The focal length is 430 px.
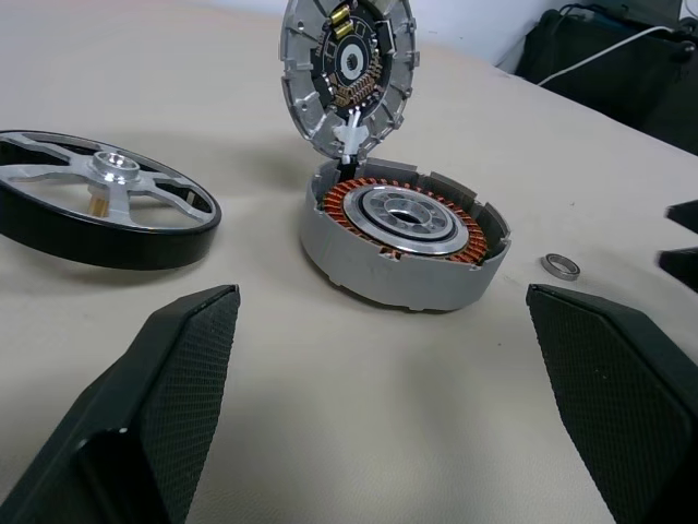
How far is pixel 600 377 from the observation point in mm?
75

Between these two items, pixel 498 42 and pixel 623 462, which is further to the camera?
pixel 498 42

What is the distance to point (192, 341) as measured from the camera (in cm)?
7.5

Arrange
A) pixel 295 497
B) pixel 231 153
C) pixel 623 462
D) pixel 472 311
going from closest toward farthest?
pixel 623 462 → pixel 295 497 → pixel 472 311 → pixel 231 153

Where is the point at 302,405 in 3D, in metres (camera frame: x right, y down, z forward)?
(-0.014, 0.043, 0.131)

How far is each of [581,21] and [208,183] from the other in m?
1.116

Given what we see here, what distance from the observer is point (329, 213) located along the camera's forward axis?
0.184 m

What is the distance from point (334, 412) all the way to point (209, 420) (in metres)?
0.055

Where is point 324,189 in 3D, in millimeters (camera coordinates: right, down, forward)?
(-12, -36, 205)

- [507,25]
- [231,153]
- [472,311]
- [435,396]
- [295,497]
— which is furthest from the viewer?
[507,25]

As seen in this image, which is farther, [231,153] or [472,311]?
[231,153]

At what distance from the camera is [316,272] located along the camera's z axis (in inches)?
7.30

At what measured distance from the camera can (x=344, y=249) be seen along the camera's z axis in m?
0.167

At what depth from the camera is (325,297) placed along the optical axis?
0.174 m

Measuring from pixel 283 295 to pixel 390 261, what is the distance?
0.045m

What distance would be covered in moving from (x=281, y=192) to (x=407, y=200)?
72 mm

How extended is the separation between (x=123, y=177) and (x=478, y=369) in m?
0.153

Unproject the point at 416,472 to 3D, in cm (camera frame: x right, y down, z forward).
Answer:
(1.9, 6.0, 12.2)

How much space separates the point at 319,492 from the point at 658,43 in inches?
44.25

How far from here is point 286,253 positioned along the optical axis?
7.57 inches

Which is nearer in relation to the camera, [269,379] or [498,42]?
[269,379]

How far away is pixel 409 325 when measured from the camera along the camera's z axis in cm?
17.1

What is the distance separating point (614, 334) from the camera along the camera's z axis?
0.071m
